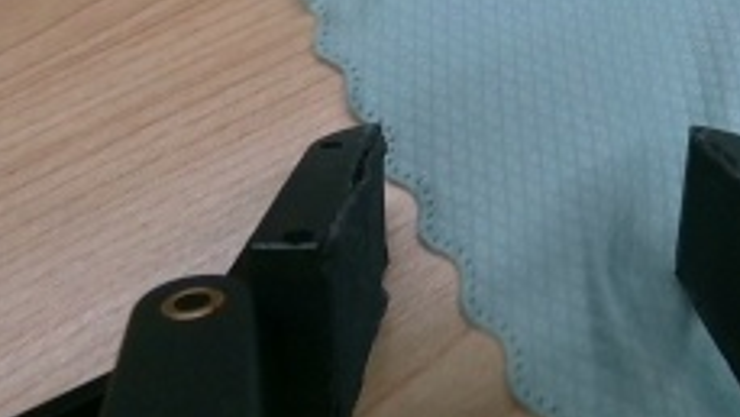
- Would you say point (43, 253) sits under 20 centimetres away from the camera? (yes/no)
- Yes.
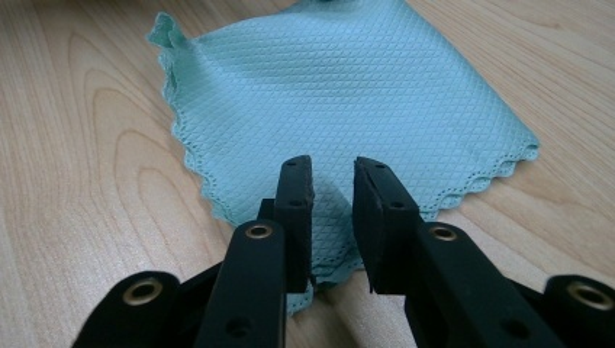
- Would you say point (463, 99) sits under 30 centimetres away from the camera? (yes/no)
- Yes.
